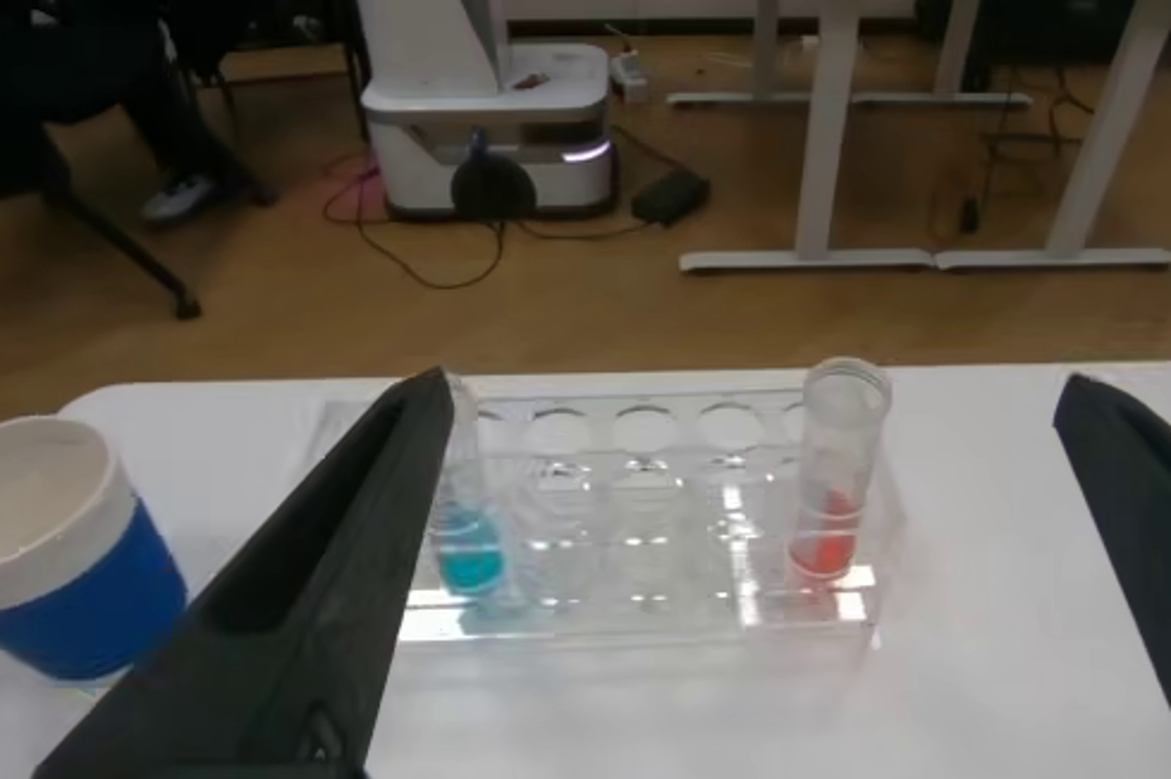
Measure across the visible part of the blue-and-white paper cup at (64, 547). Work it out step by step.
Real size ≈ 10.3 cm
Opposite edges: (64, 419), (64, 679)
Apparent size = 679 - 419 = 260 px
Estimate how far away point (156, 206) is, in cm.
188.5
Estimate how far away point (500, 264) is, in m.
1.80
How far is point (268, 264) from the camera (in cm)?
178.8
